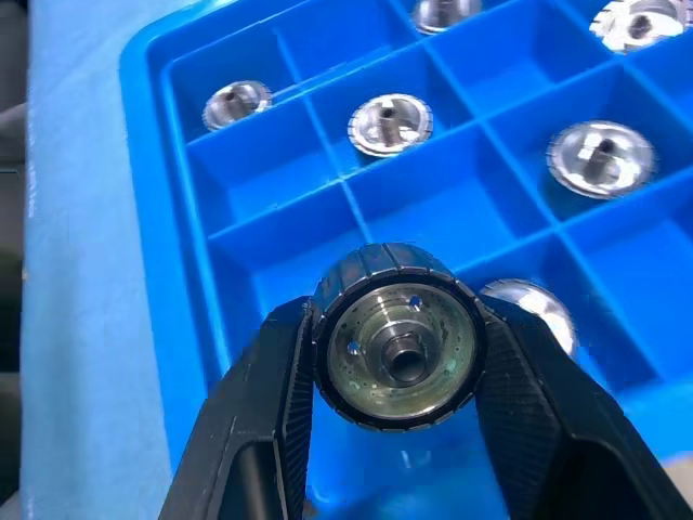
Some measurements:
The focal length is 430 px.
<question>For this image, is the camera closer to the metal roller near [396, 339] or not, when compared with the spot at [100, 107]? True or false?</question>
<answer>true</answer>
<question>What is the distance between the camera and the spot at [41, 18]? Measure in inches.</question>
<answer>I'd estimate 13.1 inches.</answer>
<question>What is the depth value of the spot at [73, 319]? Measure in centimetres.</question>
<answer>The camera is 20.9 centimetres from the spot at [73, 319].</answer>
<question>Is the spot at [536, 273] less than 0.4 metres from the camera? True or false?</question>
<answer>true</answer>
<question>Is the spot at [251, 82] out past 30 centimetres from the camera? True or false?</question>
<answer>false</answer>
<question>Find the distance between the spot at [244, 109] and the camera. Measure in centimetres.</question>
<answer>About 20.2 centimetres.</answer>
